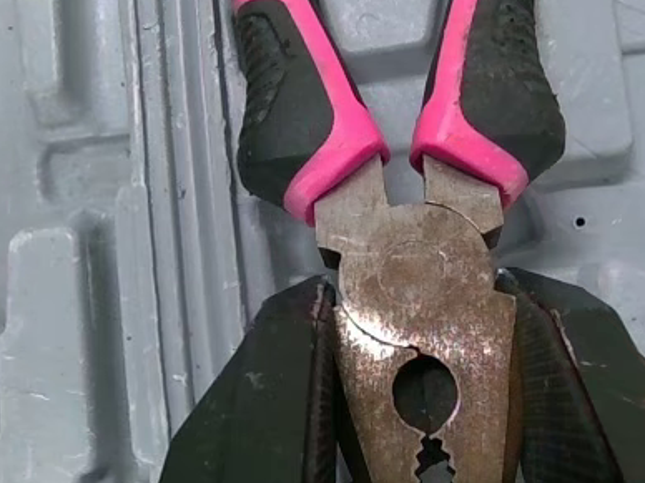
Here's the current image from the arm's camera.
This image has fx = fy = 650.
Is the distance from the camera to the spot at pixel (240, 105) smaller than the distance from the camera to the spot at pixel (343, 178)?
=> No
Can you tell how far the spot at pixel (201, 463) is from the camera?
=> The spot at pixel (201, 463) sits 6.4 cm from the camera.
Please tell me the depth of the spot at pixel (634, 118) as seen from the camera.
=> From the lens, the spot at pixel (634, 118) is about 11.8 cm away.
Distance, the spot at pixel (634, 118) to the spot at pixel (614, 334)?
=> The 3D distance between the spot at pixel (634, 118) and the spot at pixel (614, 334) comes to 6.3 cm.
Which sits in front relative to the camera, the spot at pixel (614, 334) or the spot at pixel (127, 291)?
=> Of the spot at pixel (614, 334) and the spot at pixel (127, 291), the camera is closer to the spot at pixel (614, 334).
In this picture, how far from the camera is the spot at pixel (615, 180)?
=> The z-distance from the camera to the spot at pixel (615, 180) is 11.8 cm.
